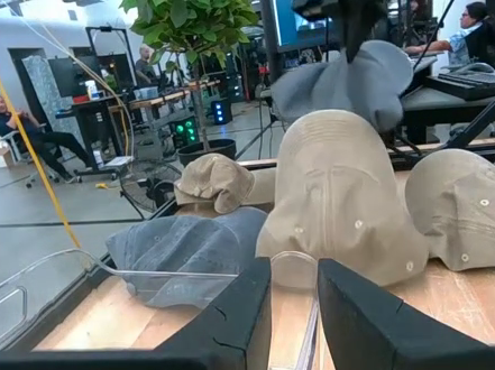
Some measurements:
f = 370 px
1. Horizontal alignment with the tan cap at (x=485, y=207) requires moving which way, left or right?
right
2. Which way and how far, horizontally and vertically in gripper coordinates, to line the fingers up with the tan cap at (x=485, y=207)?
237 mm right / 80 mm down
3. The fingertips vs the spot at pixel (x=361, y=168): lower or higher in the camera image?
lower
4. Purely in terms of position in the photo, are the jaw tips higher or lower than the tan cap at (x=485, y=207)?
lower
